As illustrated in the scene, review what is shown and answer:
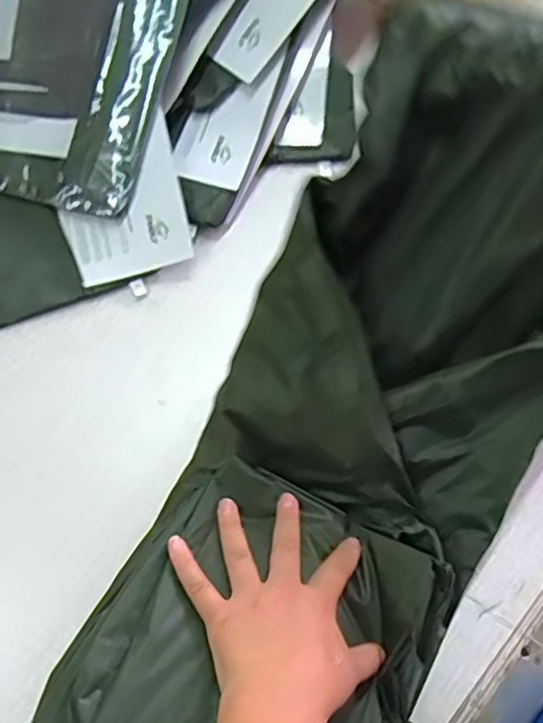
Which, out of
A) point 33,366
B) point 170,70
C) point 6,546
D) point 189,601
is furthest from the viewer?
point 170,70

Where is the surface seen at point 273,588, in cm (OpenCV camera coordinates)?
(0.2, 14.9, 36.9)

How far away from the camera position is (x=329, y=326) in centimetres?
42.3

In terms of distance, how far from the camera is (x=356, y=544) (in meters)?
0.424

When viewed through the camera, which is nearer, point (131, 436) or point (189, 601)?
point (189, 601)

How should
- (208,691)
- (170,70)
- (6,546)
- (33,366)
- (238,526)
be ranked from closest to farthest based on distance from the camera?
(208,691), (238,526), (6,546), (33,366), (170,70)

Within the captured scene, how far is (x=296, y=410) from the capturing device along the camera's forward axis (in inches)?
17.07

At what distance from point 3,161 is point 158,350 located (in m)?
0.211

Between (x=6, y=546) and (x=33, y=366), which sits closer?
(x=6, y=546)

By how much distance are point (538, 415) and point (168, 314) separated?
11.79 inches

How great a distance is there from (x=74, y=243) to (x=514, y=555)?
43.9 centimetres

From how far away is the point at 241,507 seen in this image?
421 millimetres

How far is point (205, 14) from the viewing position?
578 mm

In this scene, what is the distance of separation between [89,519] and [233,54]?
1.336ft

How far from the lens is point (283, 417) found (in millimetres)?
435

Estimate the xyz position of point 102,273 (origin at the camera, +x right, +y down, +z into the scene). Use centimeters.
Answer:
(-14.4, -6.4, 53.8)

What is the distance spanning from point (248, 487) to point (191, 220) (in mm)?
242

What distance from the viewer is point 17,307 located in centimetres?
52.0

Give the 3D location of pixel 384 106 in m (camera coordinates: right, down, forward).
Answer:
(0.063, -0.137, 0.410)

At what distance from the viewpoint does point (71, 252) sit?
54.1 centimetres

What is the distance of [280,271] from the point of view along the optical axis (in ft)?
1.448

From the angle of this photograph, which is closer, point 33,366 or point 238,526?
point 238,526

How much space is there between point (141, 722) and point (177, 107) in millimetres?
507
